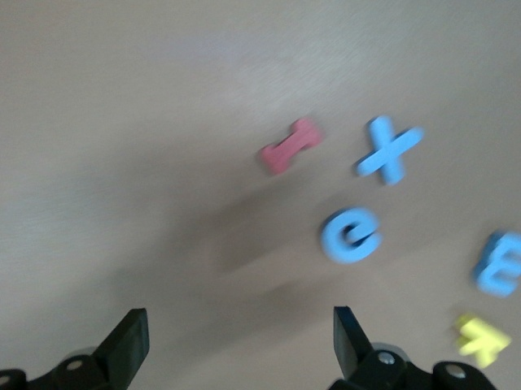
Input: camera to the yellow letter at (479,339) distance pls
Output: approx. 20.3 centimetres
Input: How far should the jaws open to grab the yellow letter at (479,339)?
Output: approx. 3.4 centimetres
